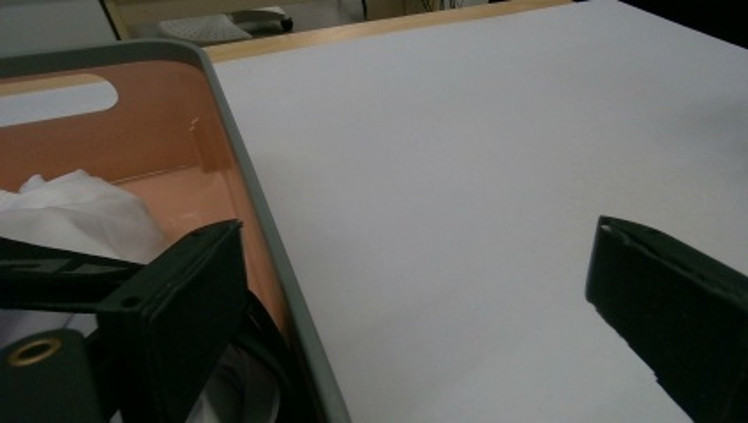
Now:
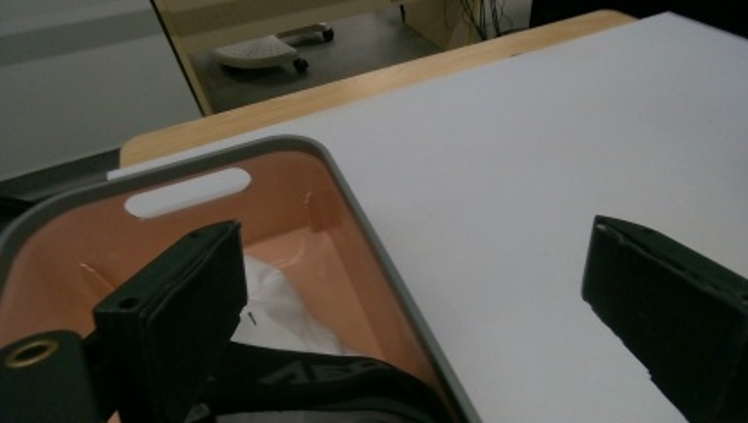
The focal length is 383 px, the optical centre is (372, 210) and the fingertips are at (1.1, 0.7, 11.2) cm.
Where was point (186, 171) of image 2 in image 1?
[22, 69]
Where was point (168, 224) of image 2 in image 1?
[10, 141]
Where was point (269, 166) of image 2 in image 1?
[141, 79]
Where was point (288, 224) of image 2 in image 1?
[171, 159]
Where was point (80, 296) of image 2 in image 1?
out of view
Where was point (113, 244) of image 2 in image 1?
out of view
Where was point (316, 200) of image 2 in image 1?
[204, 130]
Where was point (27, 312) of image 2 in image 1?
out of view
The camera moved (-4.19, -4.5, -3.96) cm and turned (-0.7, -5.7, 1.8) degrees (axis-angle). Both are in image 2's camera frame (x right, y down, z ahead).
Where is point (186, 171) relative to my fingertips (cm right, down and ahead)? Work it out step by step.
Match in image 1: (22, 69)
Lens distortion: small
Corrected for the turn = (22, 69) rotated by (0.7, 5.7, -1.8) degrees = (81, 85)
Shift in x = 81 - 186 = -105 px
Pixels from centre = 81 - 372 = -291 px
Depth = (focal length × move right - pixels from centre × move ahead) / shift = (383 × (-4.19) - (-291) × (-3.96)) / (-105) = (-1604.77 - 1152.36) / (-105) = -2757.13 / (-105) = 26.3 cm
Right of the camera = (x - centre x) × depth / focal length = (186 - 372) × 26.3 / 383 = -12.8 cm
Down from the camera = (y - centre y) × depth / focal length = (171 - 210) × 26.3 / 383 = -2.7 cm
Offset = (right, down, depth) - fingertips = (-12.8, -2.7, 26.3) - (1.1, 0.7, 11.2) = (-13.9, -3.4, 15.1) cm
Between the fingers? no
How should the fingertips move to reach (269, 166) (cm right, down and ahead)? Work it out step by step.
Match in image 1: (141, 79)
Lens distortion: small
Corrected for the turn = (141, 79) rotated by (0.7, 5.7, -1.8) degrees = (186, 87)
Shift in x = 186 - 269 = -83 px
Pixels from centre = 186 - 372 = -186 px
Depth = (focal length × move right - pixels from centre × move ahead) / shift = (383 × (-4.19) - (-186) × (-3.96)) / (-83) = (-1604.77 - 736.56) / (-83) = -2341.33 / (-83) = 28.2 cm
Right of the camera = (x - centre x) × depth / focal length = (269 - 372) × 28.2 / 383 = -7.6 cm
Down from the camera = (y - centre y) × depth / focal length = (166 - 210) × 28.2 / 383 = -3.2 cm
Offset = (right, down, depth) - fingertips = (-7.6, -3.2, 28.2) - (1.1, 0.7, 11.2) = (-8.7, -3.9, 17.0) cm
Between the fingers? no
